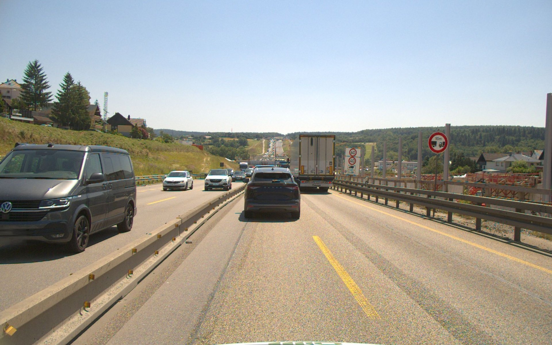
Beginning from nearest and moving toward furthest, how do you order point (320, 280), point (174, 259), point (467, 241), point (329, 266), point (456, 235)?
1. point (320, 280)
2. point (329, 266)
3. point (174, 259)
4. point (467, 241)
5. point (456, 235)

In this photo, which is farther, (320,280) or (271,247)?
(271,247)

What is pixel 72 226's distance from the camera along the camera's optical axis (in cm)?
864

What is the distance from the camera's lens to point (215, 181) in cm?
3578

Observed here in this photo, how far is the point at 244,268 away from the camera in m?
7.35

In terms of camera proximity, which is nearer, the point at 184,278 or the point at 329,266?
the point at 184,278

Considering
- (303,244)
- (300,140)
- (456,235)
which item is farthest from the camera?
(300,140)

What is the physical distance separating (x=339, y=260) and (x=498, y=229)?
650 cm

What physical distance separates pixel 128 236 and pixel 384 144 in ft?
113

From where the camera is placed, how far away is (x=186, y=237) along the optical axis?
9.96m

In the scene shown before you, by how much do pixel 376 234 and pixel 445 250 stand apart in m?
2.51

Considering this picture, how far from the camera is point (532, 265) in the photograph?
25.7ft

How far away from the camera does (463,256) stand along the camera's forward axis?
8559 millimetres

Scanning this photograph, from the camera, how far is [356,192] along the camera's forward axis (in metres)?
33.8

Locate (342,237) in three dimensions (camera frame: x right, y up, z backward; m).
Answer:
(1.44, -1.51, -10.80)

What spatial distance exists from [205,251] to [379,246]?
3.60m

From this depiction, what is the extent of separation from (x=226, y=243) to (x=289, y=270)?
287cm

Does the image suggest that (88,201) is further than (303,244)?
No

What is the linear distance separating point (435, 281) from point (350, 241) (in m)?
3.70

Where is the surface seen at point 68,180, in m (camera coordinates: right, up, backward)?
(-4.12, -0.20, -9.01)

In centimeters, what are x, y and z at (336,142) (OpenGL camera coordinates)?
(397, 186, -3307)

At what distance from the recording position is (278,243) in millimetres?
9776

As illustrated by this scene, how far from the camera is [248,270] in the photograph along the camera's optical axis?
722 centimetres
